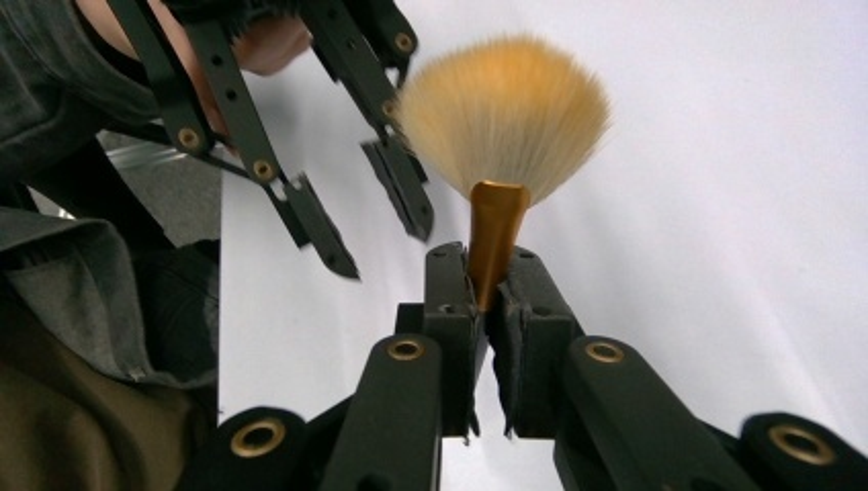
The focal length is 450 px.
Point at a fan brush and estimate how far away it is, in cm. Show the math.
Location: (502, 117)
Edges: (455, 188), (607, 121)
Span in the image = √((607 - 455)² + (188 - 121)²) = 166 px
True span ≈ 3.0 cm
Distance = focal length × true span / span in the image = 450 × 3.0 / 166 = 8.1 cm
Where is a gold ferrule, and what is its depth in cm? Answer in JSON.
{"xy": [498, 199], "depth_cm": 7.8}
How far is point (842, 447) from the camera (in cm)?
5.2
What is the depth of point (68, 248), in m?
0.298
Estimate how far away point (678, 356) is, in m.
0.207
